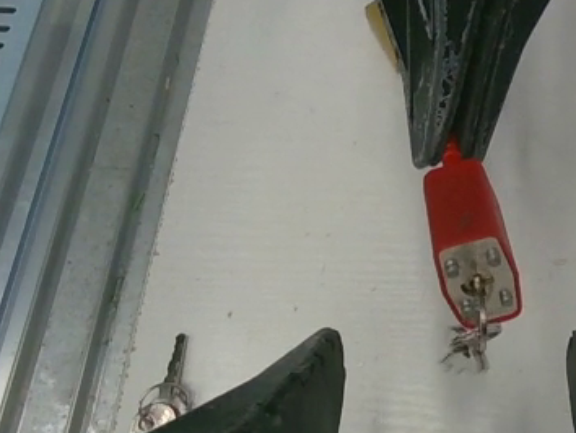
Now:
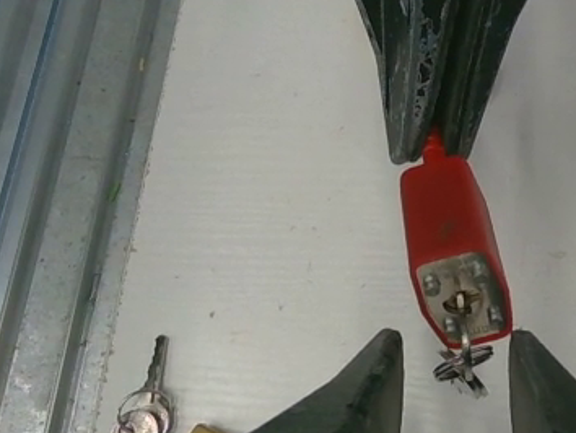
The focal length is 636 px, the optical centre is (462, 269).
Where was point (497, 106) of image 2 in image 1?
[501, 124]
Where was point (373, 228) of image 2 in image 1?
[384, 235]
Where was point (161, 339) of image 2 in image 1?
[181, 337]
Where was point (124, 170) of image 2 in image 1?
[149, 179]
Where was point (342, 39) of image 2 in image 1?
[356, 62]
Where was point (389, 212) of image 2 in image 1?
[399, 220]
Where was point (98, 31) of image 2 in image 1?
[128, 52]
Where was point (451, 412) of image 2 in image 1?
[457, 409]
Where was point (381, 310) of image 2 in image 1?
[391, 311]
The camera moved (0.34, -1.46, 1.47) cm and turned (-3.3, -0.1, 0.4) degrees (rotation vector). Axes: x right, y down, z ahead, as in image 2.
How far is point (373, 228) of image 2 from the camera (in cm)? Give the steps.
Same point in image 1: (384, 235)
Lens distortion: small
Corrected for the turn = (384, 235) rotated by (3.3, 0.1, -0.4) degrees = (384, 199)
Parallax in y = 199 - 228 = -29 px
Pixels from centre = 199 - 269 = -70 px
Depth = (focal length × move down - pixels from centre × move ahead) / parallax = (636 × (-1.46) - (-70) × 1.47) / (-29) = (-928.56 - (-102.9)) / (-29) = -825.66 / (-29) = 28.5 cm
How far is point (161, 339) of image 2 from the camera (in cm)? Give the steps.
Same point in image 1: (181, 337)
Lens distortion: small
Corrected for the turn = (181, 337) rotated by (3.3, 0.1, -0.4) degrees = (184, 302)
Parallax in y = 302 - 339 = -37 px
Pixels from centre = 302 - 269 = 33 px
Depth = (focal length × move down - pixels from centre × move ahead) / parallax = (636 × (-1.46) - 33 × 1.47) / (-37) = (-928.56 - 48.51) / (-37) = -977.07 / (-37) = 26.4 cm
